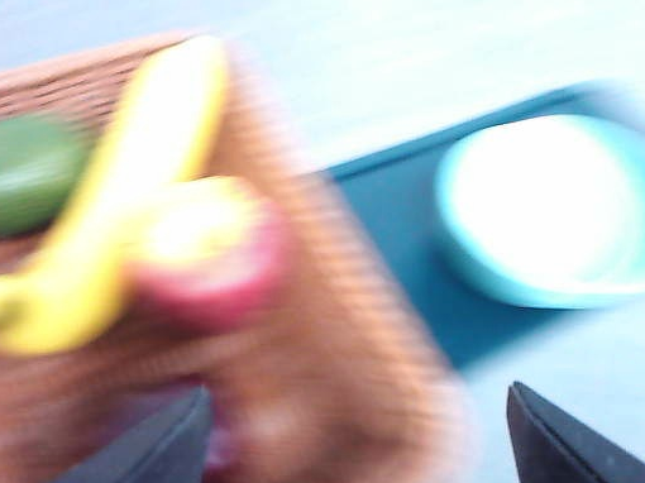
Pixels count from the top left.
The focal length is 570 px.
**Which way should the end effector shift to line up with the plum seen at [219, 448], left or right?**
left

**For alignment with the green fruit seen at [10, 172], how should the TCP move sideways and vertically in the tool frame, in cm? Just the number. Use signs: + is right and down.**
(-17.5, -1.3)

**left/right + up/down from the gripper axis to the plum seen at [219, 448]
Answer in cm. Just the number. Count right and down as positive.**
(-5.9, 8.3)

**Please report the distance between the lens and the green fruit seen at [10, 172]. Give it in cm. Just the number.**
28.7

